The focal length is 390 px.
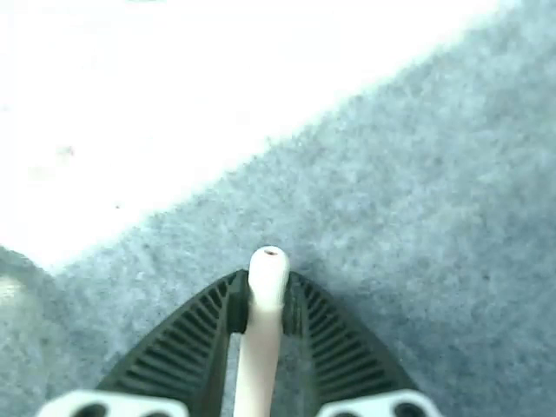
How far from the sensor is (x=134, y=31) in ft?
0.412

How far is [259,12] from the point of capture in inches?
4.62

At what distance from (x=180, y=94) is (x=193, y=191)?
3.3 centimetres

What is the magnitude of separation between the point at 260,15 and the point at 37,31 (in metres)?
0.077

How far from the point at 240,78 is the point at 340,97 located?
0.032 m

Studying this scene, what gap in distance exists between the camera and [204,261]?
14.2cm

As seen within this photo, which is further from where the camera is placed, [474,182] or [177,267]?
[177,267]

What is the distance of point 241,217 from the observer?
0.445ft

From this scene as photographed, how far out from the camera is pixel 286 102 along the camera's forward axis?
0.123m

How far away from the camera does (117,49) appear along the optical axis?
0.420ft

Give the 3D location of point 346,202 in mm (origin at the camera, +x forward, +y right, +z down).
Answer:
(127, 19, -2)

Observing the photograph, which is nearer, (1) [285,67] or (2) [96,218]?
(1) [285,67]

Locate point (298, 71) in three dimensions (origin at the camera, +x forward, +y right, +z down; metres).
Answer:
(0.120, 0.003, -0.042)

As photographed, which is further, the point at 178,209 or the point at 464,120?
the point at 178,209

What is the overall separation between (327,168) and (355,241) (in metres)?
0.026

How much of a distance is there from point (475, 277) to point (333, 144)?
0.062 meters

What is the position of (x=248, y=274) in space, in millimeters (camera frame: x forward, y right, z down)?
(127, -13, 21)

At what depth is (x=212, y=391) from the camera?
8.6 cm

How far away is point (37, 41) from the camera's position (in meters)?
0.133

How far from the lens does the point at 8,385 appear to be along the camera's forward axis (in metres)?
0.177

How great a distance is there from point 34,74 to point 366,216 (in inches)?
4.88
